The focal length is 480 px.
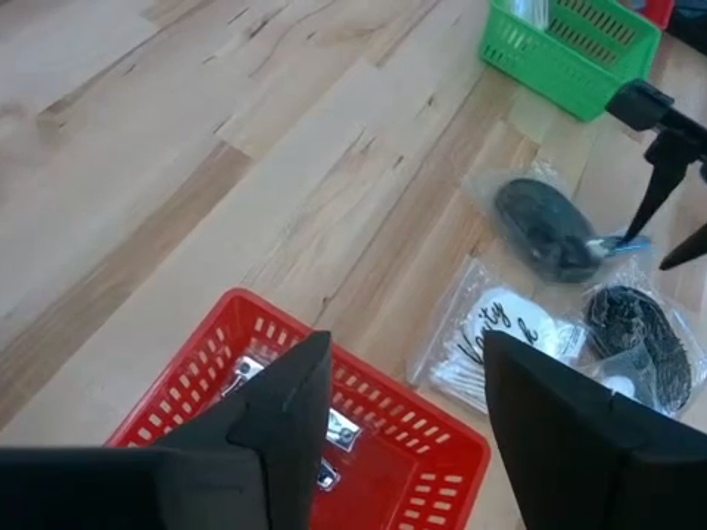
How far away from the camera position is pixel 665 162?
310 millimetres

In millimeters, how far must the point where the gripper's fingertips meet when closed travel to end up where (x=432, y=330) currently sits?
211

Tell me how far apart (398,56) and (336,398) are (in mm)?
312

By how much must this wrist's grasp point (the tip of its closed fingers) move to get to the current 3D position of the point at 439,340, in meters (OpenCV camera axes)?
(0.042, 0.029, 0.201)

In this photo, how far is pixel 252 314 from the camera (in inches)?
9.51

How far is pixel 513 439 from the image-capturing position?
8.7 centimetres

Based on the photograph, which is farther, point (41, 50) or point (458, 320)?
point (41, 50)

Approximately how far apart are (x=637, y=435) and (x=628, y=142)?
472 millimetres

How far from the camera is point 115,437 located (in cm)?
20.0

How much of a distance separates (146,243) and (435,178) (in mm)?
213

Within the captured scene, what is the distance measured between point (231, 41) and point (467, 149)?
210 mm

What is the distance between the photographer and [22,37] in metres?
0.345

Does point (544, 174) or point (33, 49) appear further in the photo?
point (544, 174)

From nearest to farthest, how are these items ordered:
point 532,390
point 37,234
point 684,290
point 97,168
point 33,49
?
point 532,390
point 37,234
point 97,168
point 33,49
point 684,290

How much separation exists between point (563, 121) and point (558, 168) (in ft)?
0.199

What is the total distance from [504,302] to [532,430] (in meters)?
0.235

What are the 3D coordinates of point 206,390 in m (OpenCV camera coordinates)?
(-0.078, 0.067, 0.257)

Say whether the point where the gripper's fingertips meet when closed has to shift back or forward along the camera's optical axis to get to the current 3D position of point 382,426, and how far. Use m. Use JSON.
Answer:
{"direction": "forward", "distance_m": 0.152}

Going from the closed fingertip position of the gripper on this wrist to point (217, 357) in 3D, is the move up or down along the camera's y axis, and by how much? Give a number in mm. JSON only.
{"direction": "down", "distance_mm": 27}

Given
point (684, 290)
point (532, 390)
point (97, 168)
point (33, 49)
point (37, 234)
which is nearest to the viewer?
point (532, 390)

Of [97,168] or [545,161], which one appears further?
[545,161]

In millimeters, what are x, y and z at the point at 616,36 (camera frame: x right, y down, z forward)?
(258, -225, 457)

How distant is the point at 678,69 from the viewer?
523 millimetres

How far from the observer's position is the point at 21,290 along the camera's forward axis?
27.1 centimetres

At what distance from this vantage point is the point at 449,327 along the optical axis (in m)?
0.314

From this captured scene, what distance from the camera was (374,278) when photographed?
12.71 inches

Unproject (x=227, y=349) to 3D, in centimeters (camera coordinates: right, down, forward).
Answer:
(-6.6, 4.5, 25.4)
